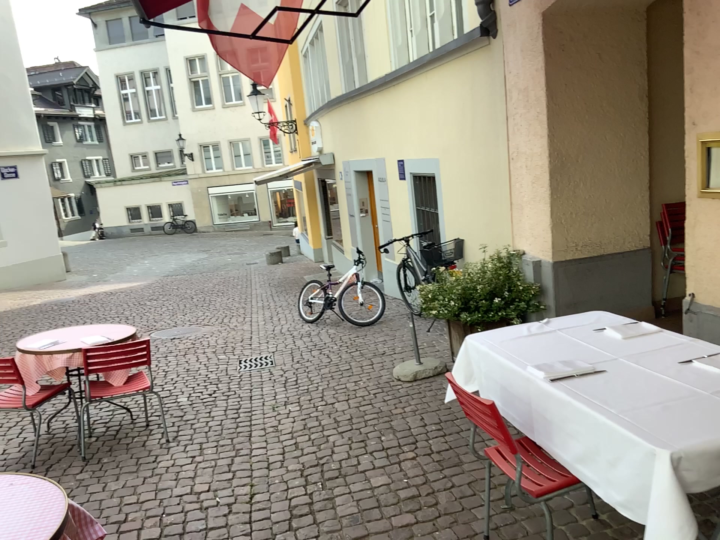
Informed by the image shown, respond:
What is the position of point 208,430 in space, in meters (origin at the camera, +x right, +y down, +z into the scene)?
(-1.05, 1.16, 4.34)

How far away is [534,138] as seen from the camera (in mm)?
4504

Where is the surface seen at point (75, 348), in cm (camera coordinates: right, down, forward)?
(-196, 55, 424)

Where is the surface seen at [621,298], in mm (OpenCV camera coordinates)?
(2135, 222, 4785)

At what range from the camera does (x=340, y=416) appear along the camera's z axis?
4301mm

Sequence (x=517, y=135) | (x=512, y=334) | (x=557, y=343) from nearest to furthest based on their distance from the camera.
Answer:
(x=557, y=343), (x=512, y=334), (x=517, y=135)

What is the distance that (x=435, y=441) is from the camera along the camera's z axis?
11.9 ft

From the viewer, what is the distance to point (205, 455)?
388 centimetres

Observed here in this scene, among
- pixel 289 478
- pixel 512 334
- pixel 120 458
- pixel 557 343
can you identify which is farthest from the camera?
pixel 120 458

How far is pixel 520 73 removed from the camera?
459 centimetres

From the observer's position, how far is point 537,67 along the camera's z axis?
4.39m

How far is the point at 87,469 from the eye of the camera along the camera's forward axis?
148 inches

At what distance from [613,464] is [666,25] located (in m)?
3.85

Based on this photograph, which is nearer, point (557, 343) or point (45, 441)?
point (557, 343)

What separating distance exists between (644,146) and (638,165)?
15cm

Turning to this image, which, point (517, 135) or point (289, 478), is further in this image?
point (517, 135)

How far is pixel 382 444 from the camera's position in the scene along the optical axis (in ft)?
12.1

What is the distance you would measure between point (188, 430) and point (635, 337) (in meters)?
3.14

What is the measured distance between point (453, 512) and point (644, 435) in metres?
1.35

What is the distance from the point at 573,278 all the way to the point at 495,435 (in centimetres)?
283

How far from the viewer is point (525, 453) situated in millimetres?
2193

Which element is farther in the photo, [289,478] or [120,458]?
[120,458]

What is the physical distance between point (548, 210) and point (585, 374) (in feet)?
8.54
